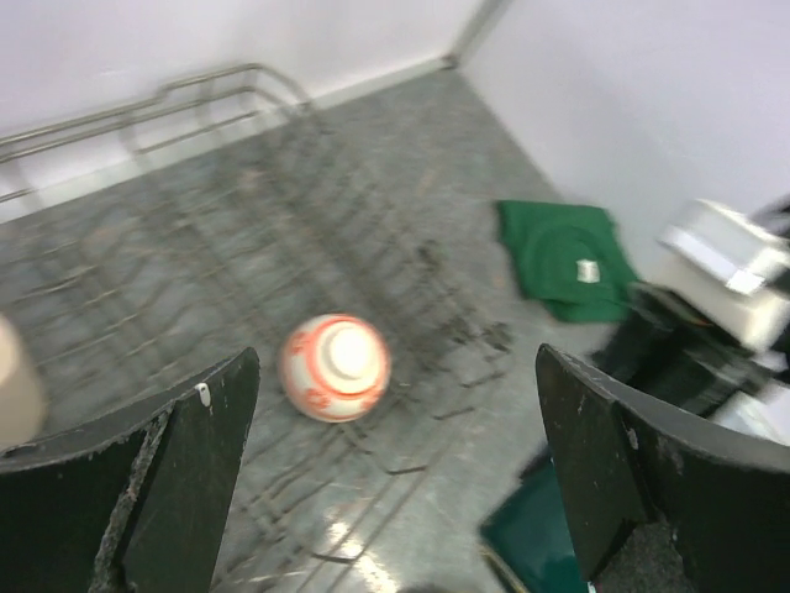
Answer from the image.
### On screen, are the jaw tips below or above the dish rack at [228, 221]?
In the camera image, the jaw tips are below the dish rack at [228, 221].

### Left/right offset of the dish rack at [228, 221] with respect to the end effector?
Taken left-right from the claw, the dish rack is located 18.7 cm to the left.

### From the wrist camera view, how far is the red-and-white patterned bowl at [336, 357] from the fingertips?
Distance from the claw tips to the red-and-white patterned bowl is estimated at 31.1 cm.

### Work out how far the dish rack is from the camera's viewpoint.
In camera coordinates, the dish rack has a depth of 52.9 cm.

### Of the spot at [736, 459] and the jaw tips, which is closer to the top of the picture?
The jaw tips are nearer the top of the picture than the spot at [736, 459].

